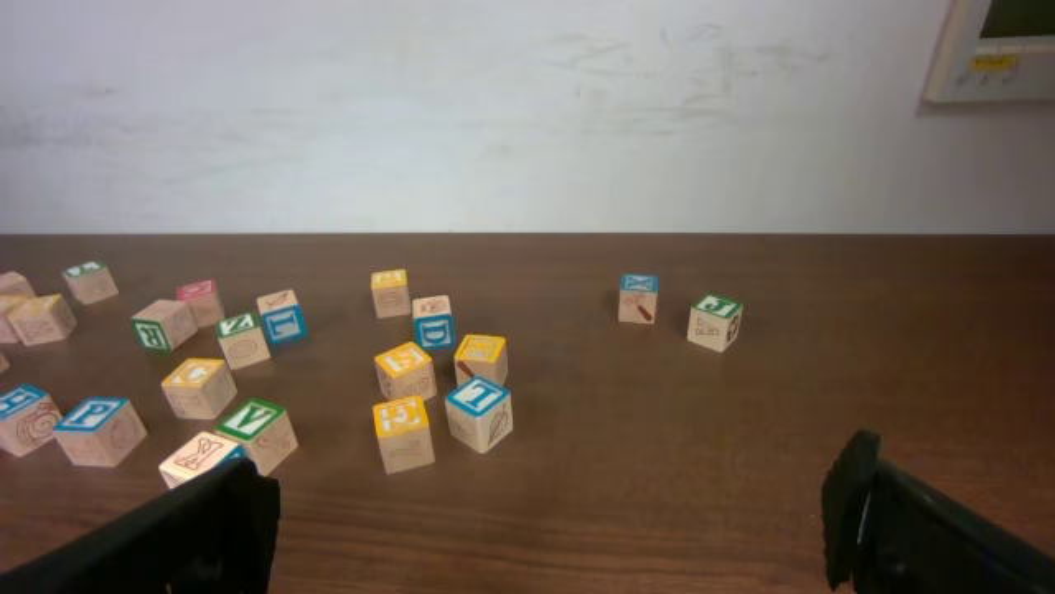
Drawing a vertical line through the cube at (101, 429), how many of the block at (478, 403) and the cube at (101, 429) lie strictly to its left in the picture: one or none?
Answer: none
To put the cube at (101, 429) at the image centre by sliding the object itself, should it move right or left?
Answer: right
